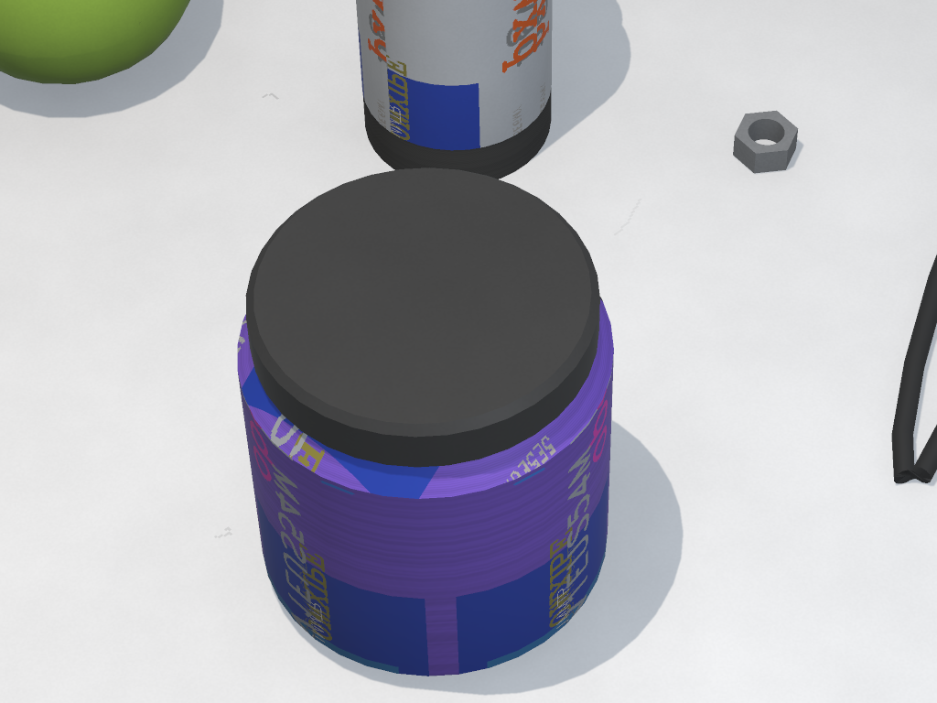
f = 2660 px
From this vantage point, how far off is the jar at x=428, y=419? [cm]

58.2

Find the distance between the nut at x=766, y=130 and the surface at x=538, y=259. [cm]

17.7

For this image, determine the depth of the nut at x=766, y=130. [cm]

76.9

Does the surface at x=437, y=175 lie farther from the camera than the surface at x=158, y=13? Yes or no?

no

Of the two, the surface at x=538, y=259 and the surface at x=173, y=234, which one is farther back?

surface at x=173, y=234

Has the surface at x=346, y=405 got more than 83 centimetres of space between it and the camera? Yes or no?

no

